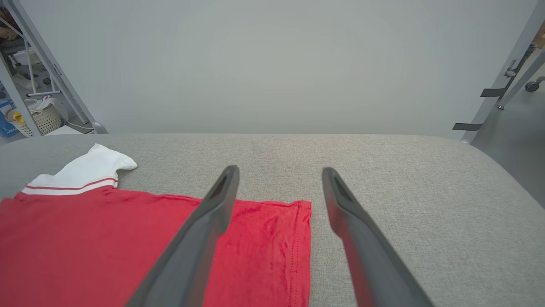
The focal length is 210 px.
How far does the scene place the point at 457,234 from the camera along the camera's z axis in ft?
0.694

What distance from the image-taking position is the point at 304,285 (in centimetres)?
18.0

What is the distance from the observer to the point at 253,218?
9.16 inches

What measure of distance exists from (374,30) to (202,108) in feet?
1.342

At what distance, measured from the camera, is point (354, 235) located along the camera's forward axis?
0.233 ft

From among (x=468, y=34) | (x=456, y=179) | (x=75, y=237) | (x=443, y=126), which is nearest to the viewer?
(x=75, y=237)

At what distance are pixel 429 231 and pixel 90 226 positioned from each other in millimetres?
374

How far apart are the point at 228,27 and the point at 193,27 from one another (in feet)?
0.231

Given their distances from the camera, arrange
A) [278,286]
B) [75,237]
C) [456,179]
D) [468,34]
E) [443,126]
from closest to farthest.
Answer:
[278,286] < [75,237] < [456,179] < [468,34] < [443,126]

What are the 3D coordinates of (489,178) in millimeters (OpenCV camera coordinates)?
(303, 35, 278)

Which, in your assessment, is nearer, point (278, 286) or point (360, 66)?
point (278, 286)

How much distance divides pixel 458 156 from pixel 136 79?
0.665 m

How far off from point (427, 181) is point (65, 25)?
74.9 cm

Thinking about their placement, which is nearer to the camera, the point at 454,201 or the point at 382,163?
the point at 454,201

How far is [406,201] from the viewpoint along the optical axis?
24.7 centimetres

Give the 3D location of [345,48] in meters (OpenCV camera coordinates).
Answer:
(0.147, -0.207, 0.412)

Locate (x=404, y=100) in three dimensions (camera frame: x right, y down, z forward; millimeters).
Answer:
(301, -118, 467)

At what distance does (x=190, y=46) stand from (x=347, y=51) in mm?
324

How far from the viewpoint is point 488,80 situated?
422 millimetres

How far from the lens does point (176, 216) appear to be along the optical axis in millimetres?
238

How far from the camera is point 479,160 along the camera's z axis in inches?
12.17

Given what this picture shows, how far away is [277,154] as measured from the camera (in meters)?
0.326

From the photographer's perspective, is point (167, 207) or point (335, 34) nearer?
point (167, 207)
